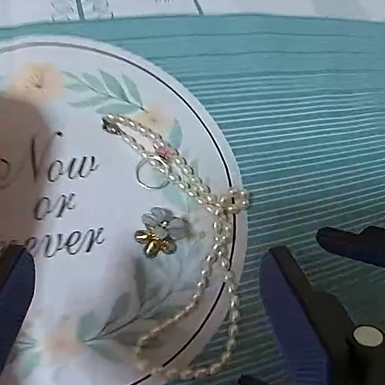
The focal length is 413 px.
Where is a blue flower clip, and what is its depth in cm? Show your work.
Location: (162, 230)
Edges: (142, 248), (179, 216)
Apparent span = sqrt((179 - 142)**2 + (248 - 216)**2) = 49 px
Actual span ~ 2.5 cm
Distance from the camera = focal length * actual span / apparent span = 413 * 2.5 / 49 = 21.1 cm
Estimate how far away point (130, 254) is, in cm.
19.0
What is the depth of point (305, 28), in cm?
28.0
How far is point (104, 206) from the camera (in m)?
0.199
